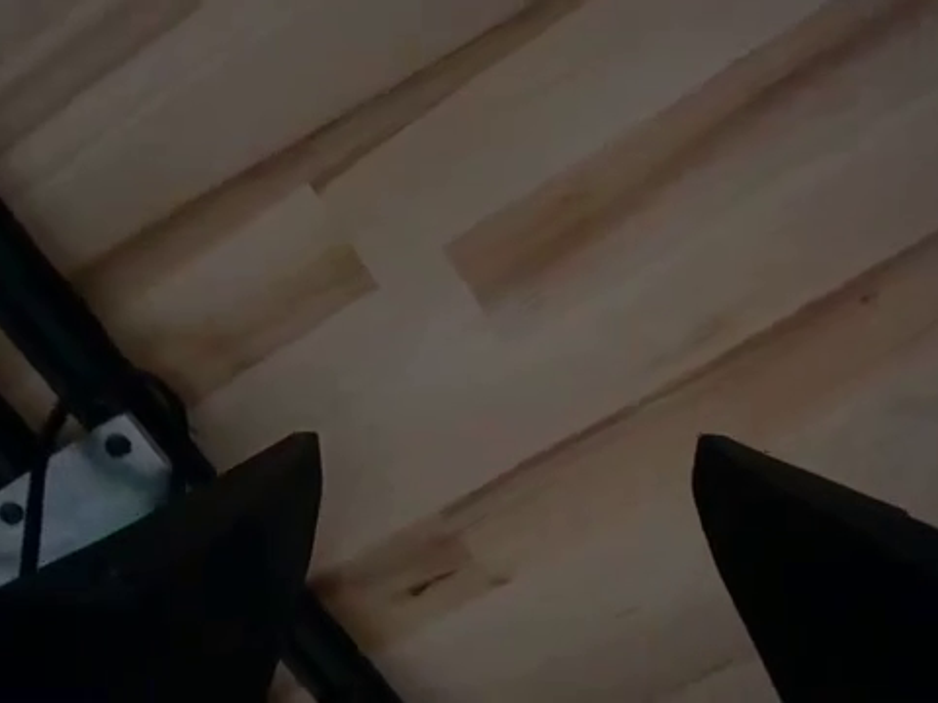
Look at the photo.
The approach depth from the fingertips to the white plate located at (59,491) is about 5 in.
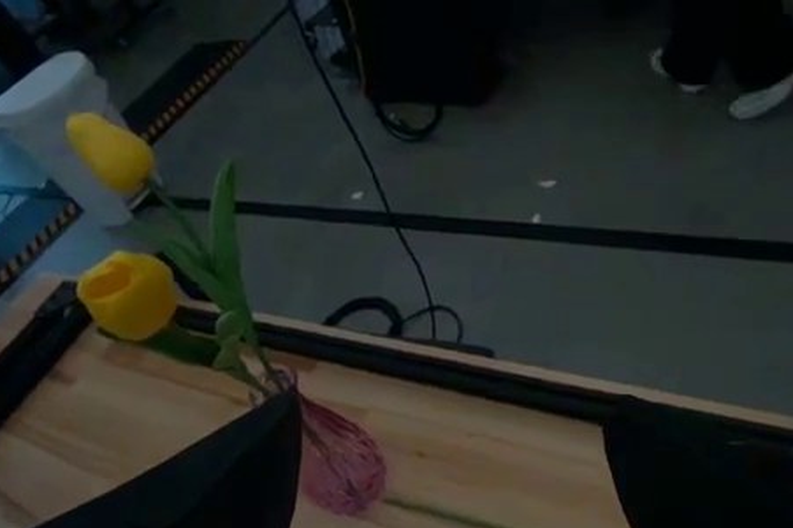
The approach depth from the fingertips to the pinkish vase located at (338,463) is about 11 in.
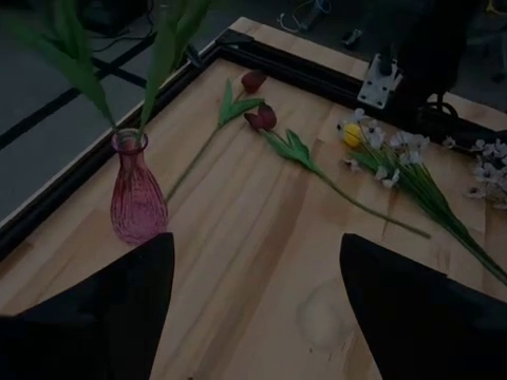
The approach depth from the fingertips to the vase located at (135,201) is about 10 in.
